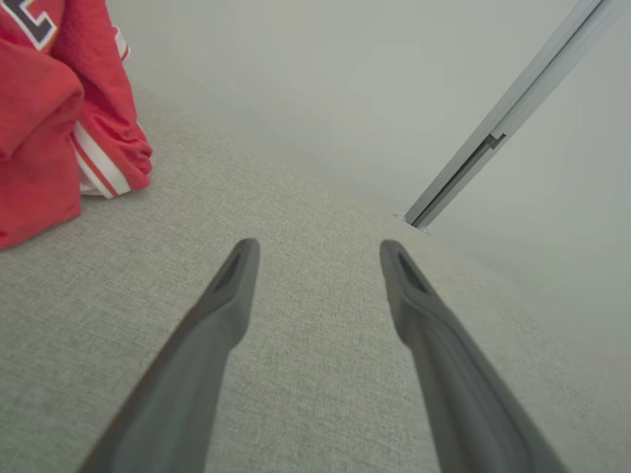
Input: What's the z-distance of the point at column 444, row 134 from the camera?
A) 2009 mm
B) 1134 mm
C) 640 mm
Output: C
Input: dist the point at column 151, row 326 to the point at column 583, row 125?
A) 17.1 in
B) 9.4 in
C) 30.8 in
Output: C
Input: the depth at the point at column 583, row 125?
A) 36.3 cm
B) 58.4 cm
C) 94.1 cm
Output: B
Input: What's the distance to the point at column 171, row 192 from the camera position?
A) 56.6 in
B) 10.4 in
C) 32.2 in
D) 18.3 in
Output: B
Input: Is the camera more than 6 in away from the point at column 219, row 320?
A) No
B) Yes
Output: A
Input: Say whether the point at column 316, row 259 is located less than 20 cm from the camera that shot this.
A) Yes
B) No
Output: B
